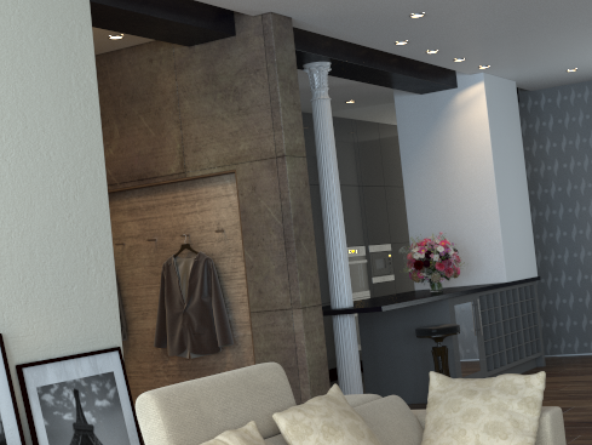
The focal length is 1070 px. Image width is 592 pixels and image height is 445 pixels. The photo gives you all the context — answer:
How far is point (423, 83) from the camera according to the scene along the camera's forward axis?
10086mm

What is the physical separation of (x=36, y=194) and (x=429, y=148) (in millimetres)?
6221

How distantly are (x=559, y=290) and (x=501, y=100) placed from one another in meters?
2.45

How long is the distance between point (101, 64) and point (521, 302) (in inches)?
204

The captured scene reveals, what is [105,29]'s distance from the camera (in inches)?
266

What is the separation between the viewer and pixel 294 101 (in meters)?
7.27

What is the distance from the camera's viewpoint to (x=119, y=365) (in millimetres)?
5447

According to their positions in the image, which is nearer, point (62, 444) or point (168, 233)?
point (62, 444)

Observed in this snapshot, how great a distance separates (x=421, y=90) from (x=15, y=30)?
19.6ft

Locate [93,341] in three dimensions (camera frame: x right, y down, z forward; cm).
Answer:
(-100, 59, 536)

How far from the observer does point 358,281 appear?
12568 millimetres

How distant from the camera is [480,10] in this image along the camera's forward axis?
304 inches

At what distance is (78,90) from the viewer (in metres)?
5.46

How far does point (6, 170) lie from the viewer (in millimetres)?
4987

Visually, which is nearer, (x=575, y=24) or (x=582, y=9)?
(x=582, y=9)

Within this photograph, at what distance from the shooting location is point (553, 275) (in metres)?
12.0

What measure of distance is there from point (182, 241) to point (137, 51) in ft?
4.60

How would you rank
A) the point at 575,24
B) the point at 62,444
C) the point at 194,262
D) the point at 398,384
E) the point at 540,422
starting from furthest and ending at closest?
the point at 398,384
the point at 575,24
the point at 194,262
the point at 62,444
the point at 540,422

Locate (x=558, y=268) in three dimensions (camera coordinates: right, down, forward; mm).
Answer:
(2941, 515, 11944)

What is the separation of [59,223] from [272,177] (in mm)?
2172

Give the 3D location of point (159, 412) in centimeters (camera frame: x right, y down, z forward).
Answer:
(-44, 61, 344)

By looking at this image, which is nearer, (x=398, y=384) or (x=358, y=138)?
(x=398, y=384)

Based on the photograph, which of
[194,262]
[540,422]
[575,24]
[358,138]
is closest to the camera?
[540,422]
